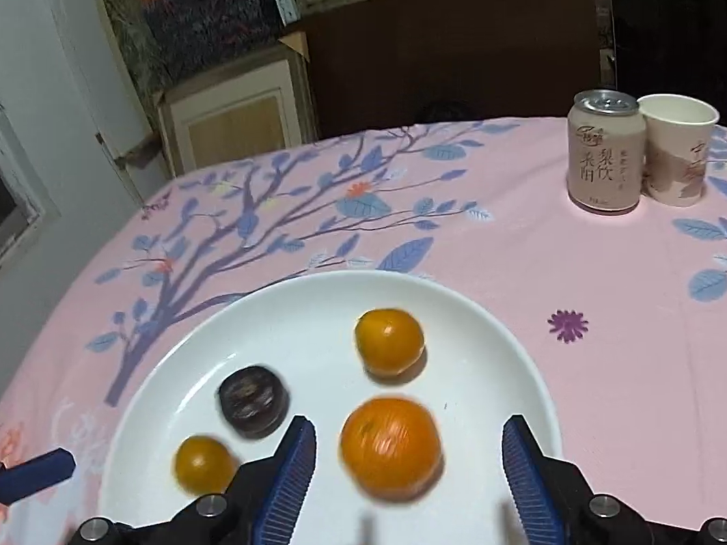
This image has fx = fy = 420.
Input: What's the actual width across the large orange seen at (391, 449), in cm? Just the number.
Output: 4.6
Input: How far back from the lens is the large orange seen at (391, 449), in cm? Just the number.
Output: 17.3
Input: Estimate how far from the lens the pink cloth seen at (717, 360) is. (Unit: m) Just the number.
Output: 0.204
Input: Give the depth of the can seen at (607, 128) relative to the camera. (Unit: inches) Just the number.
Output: 10.4
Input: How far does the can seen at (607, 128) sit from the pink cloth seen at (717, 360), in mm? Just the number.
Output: 180
